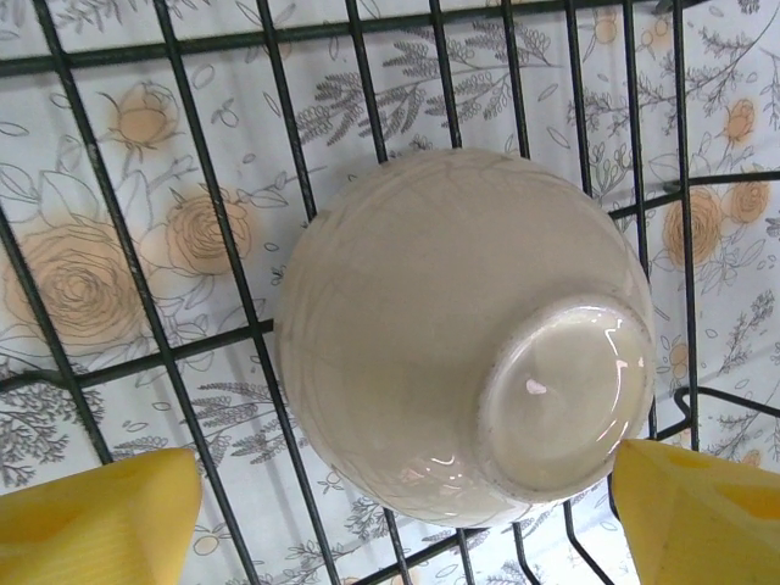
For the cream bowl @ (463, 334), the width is 9.6 centimeters.
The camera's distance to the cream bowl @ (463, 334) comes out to 9.9 centimeters.
